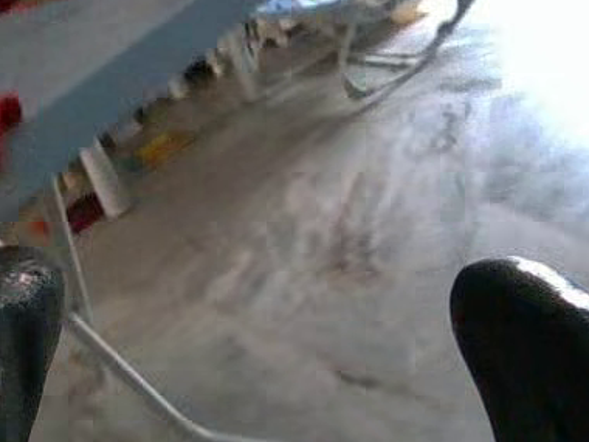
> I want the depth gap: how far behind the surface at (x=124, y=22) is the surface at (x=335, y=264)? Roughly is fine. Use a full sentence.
The distance from the camera to the surface at (x=335, y=264) minus the distance to the surface at (x=124, y=22) comes out to 794 millimeters.
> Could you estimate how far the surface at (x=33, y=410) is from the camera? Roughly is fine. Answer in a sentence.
Relative to the camera, the surface at (x=33, y=410) sits at a depth of 85 millimeters.
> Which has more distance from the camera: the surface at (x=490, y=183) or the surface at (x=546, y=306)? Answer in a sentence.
In terms of distance to the camera, between the surface at (x=546, y=306) and the surface at (x=490, y=183) the larger belongs to the surface at (x=490, y=183).
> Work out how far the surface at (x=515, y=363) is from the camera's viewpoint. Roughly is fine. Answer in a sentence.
The surface at (x=515, y=363) lies at roughly 89 millimeters from the camera.
